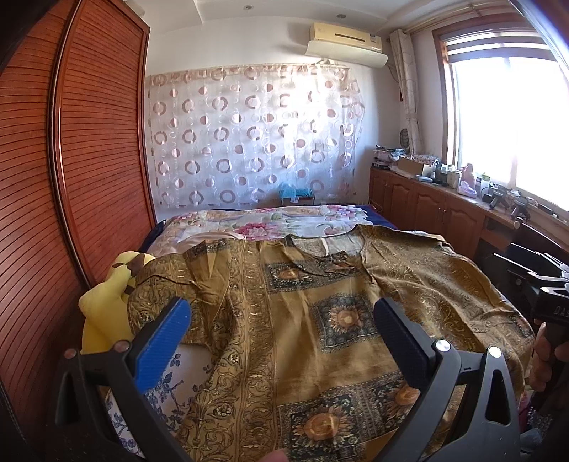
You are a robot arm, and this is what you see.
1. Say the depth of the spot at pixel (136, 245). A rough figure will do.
1.0 metres
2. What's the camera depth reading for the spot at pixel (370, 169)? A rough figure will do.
2.2 metres
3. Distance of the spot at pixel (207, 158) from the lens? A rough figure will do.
1.9 metres
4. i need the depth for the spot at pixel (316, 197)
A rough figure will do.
2.2 metres
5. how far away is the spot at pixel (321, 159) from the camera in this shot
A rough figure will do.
2.1 metres
